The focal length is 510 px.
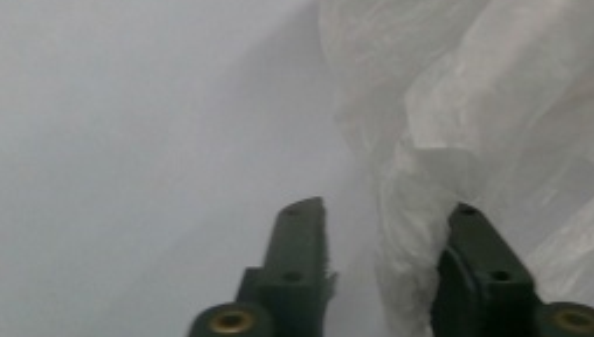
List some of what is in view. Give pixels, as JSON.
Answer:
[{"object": "bag", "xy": [534, 69]}]

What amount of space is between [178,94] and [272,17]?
54mm

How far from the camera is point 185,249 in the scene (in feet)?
0.483

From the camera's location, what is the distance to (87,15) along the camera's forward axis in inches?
7.93

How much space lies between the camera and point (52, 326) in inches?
5.21

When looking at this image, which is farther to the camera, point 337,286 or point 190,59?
point 190,59

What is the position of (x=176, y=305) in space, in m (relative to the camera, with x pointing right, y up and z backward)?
(-0.033, -0.037, -0.137)

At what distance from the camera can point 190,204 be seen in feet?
0.512

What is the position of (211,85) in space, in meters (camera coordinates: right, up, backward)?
(-0.030, 0.029, -0.185)

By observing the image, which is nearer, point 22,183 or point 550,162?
point 550,162

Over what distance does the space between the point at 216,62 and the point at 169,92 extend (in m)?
0.022

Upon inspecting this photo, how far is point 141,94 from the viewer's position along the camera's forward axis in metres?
0.180

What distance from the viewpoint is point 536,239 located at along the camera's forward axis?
133mm

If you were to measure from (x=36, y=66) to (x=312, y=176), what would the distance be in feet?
0.342

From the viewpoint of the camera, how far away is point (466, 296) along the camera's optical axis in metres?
0.075

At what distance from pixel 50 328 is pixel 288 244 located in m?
0.081

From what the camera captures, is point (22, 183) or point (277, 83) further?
point (277, 83)

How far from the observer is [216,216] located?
15.4 cm
